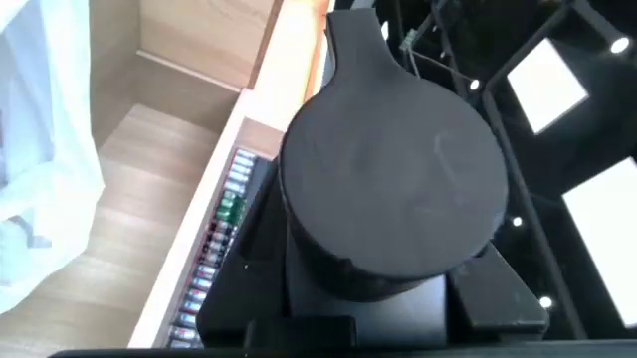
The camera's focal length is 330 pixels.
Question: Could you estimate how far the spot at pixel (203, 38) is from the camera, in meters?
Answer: about 0.661 meters

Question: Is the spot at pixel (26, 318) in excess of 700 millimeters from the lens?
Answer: nope

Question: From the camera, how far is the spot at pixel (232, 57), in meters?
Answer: about 0.687 meters

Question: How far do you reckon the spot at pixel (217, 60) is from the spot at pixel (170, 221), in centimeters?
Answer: about 35.5 centimeters

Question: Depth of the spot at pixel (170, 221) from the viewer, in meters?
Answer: about 0.636 meters

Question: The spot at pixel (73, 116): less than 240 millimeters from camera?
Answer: nope

